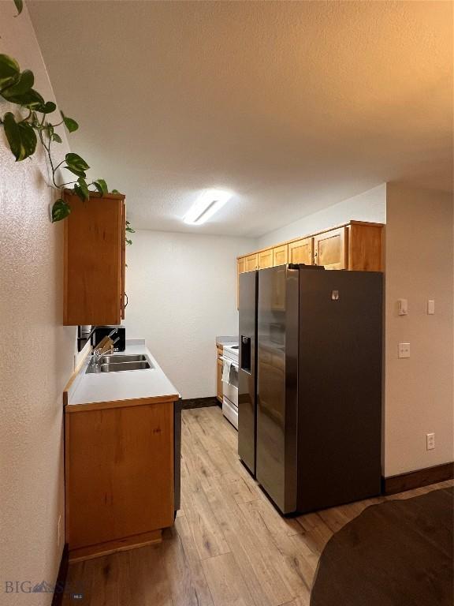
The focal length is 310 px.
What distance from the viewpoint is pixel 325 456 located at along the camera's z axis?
220 cm

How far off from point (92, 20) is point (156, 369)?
2.23 m

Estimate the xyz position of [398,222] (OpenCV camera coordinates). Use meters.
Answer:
(1.37, -0.65, 2.47)

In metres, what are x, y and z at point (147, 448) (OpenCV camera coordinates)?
(-0.48, 0.89, 1.88)

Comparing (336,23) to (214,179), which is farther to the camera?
(214,179)

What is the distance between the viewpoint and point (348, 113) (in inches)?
60.6

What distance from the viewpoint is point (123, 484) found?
1.83 m

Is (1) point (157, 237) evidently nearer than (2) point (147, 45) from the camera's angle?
No

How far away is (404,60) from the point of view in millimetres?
1196

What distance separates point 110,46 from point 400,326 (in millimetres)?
2558

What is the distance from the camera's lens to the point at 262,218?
3.58 metres

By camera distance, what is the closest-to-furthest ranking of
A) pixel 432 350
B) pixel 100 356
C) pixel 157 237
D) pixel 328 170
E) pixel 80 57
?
pixel 80 57
pixel 328 170
pixel 432 350
pixel 100 356
pixel 157 237

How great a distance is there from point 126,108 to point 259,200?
1.60 metres

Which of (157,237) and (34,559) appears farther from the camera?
(157,237)

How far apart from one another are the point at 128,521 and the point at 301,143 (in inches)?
97.6

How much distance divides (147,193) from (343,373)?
2.19 metres

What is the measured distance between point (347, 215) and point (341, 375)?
1500mm

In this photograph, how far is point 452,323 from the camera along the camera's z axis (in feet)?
8.78

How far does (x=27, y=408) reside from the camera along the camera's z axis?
1.00 m

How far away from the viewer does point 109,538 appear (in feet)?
5.90

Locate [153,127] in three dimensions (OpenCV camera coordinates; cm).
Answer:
(-40, -95, 167)

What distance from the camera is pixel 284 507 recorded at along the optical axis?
2119mm

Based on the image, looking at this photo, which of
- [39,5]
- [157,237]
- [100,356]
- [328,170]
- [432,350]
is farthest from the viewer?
[157,237]
